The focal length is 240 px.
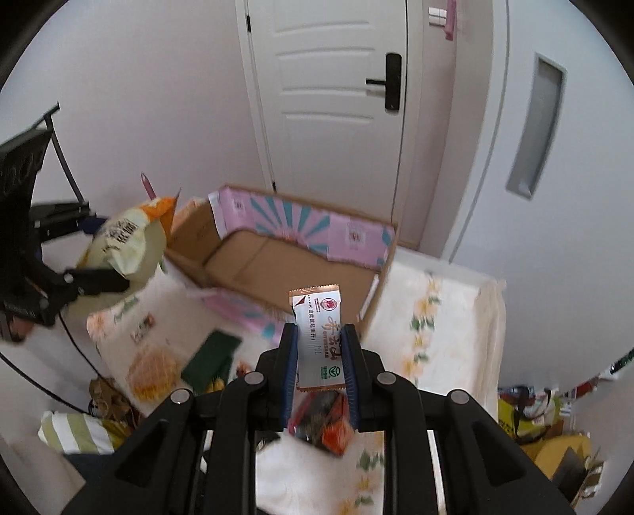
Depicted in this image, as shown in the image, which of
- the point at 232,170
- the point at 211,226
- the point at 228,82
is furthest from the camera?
the point at 232,170

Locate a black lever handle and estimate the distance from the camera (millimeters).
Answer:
(390, 82), 738 millimeters

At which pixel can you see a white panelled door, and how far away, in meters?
(329,99), 0.925 meters

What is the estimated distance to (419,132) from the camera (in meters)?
0.867

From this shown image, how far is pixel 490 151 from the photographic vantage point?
8.46 inches

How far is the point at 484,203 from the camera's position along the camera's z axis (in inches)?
10.54

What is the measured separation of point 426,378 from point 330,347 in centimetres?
22.1

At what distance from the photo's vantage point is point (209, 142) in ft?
3.165

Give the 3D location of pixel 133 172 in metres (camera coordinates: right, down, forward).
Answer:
(-0.706, -0.377, 0.676)

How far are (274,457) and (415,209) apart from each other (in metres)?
1.235

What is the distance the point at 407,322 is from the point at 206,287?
27.6cm

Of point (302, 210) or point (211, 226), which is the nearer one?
point (302, 210)

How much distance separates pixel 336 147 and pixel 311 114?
218mm

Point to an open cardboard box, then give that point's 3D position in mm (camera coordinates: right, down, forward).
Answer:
(277, 257), at (-68, -21, 408)

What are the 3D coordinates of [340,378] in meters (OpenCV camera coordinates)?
(0.011, 0.053, 0.112)

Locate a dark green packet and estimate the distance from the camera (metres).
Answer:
[210, 358], 0.282 metres

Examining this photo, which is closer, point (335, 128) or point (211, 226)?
point (211, 226)

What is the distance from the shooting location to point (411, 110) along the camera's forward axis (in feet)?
2.636

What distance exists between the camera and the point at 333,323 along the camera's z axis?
0.121 meters

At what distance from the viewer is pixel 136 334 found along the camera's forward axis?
319 mm

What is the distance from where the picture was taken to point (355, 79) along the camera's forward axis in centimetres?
80.0
